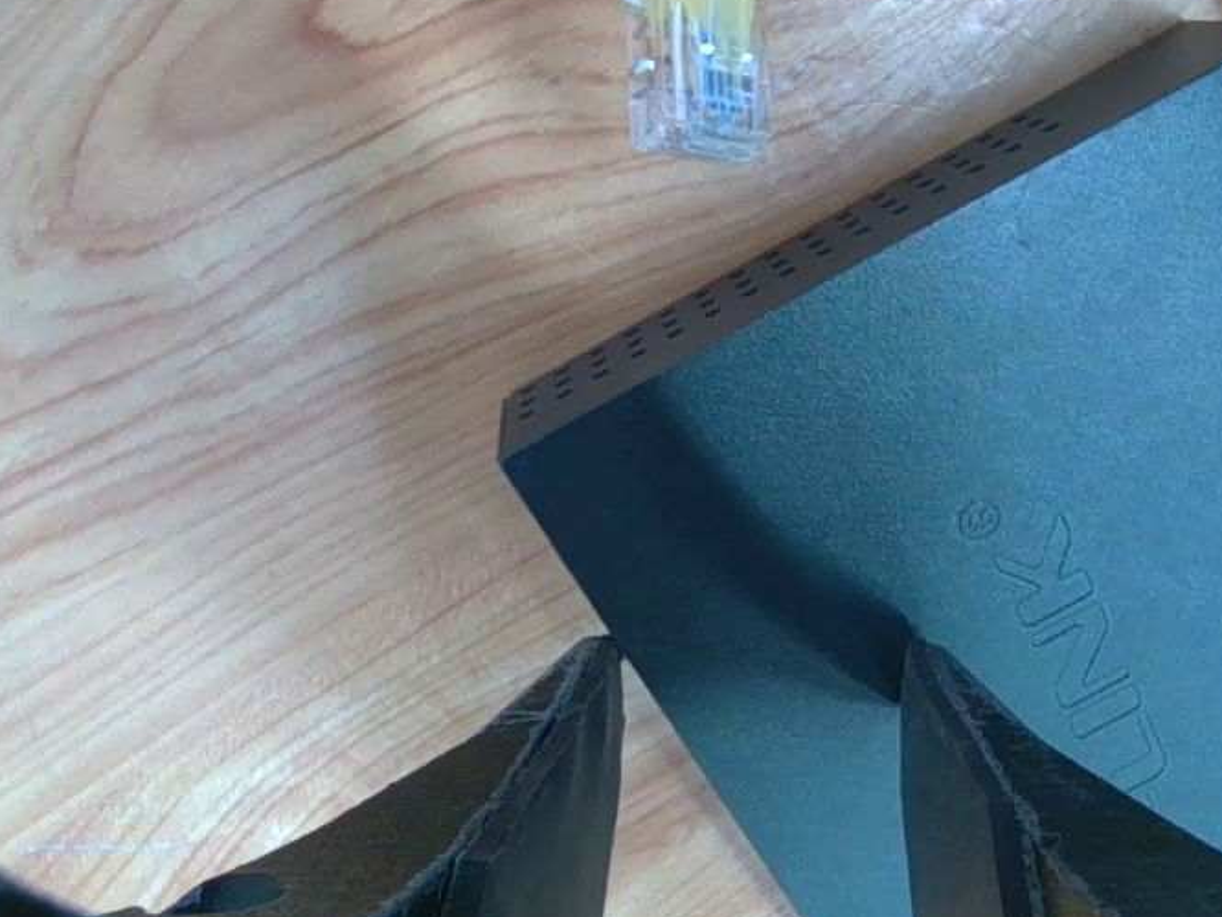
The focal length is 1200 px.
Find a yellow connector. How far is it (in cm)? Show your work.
Location: (680, 100)
Endpoints: (627, 8), (761, 8)
Span in pixels = 761 − 627 = 134 px
True span ≈ 1.6 cm
Depth = focal length × true span ÷ span in pixels = 1200 × 1.6 ÷ 134 = 14.3 cm
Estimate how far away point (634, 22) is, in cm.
13.9
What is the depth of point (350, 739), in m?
0.170
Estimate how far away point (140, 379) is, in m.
0.146
